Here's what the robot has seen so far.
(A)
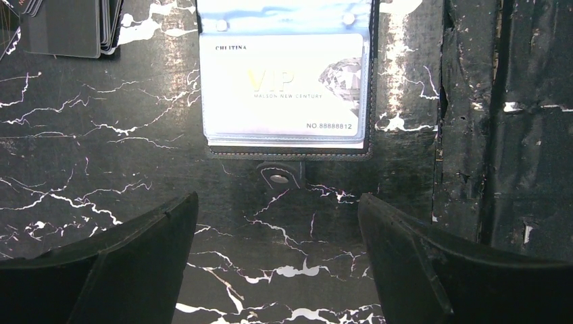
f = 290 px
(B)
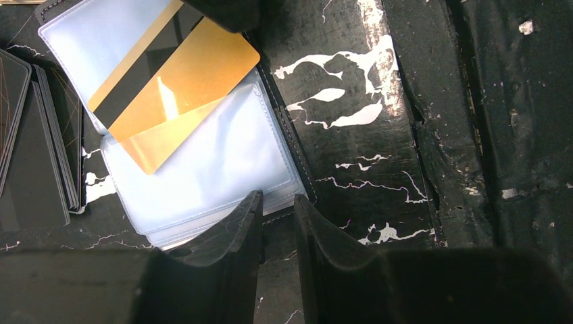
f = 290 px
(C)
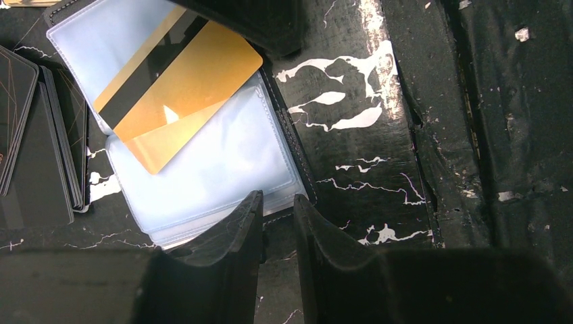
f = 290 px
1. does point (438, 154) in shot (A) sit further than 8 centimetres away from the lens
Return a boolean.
True
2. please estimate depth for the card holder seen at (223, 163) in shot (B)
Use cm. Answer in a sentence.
The card holder seen at (223, 163) in shot (B) appears at a camera distance of 15.0 centimetres.
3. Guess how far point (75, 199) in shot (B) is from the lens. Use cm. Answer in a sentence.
The camera sees point (75, 199) in shot (B) at a depth of 17.7 centimetres.
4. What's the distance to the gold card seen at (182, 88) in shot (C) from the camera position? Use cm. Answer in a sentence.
Seen from the camera, the gold card seen at (182, 88) in shot (C) lies at a depth of 15.0 centimetres.
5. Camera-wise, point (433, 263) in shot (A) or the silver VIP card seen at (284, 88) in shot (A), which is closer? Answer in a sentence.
The nearer to the camera, of point (433, 263) in shot (A) and the silver VIP card seen at (284, 88) in shot (A), is point (433, 263) in shot (A).
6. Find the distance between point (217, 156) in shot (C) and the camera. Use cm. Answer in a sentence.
Seen from the camera, point (217, 156) in shot (C) lies at a depth of 15.2 centimetres.
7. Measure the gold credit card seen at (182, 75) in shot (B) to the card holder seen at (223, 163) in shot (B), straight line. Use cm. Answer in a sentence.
In the real scene, the gold credit card seen at (182, 75) in shot (B) and the card holder seen at (223, 163) in shot (B) are separated by 4.8 centimetres, point to point.
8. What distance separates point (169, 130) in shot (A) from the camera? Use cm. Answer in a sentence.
Along the camera's viewing axis, point (169, 130) in shot (A) is 19.2 centimetres out.
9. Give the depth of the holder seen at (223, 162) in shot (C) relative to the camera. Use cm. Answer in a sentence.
The holder seen at (223, 162) in shot (C) lies at roughly 15.2 centimetres from the camera.
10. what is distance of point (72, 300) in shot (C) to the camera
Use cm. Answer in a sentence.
The distance between the camera and point (72, 300) in shot (C) comes out to 3.0 centimetres.
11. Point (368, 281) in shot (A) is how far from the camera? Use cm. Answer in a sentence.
Point (368, 281) in shot (A) has a depth from the camera of 19.1 centimetres.
